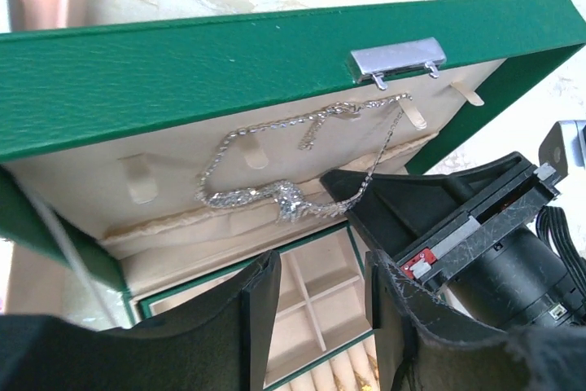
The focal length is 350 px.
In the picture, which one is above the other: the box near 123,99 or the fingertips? In the picture, the box near 123,99 is above the fingertips.
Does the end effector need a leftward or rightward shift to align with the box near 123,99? Left for the box near 123,99.
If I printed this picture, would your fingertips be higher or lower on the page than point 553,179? In the picture, the fingertips appear lower than point 553,179.
